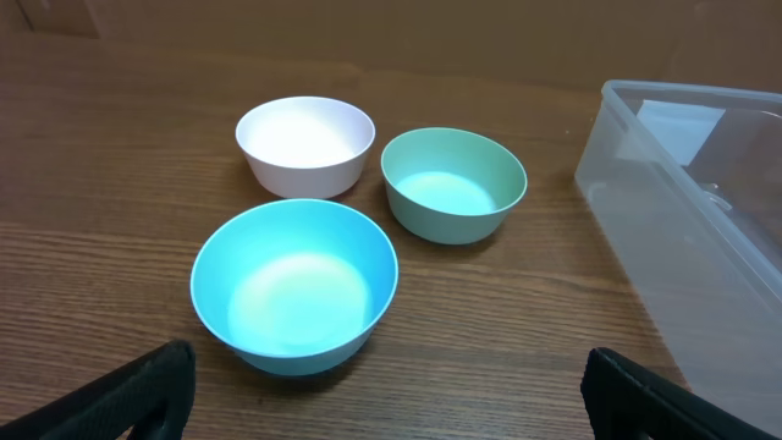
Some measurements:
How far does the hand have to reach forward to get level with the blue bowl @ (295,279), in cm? 16.5 cm
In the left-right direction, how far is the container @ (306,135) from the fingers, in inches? Left 3.4 in
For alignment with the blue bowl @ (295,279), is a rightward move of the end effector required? No
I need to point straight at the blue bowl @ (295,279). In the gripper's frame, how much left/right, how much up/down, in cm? Left 6.9 cm; down 9.0 cm
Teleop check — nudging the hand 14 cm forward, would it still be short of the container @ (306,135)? Yes
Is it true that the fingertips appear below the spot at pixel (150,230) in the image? Yes
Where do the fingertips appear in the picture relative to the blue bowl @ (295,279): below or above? Below
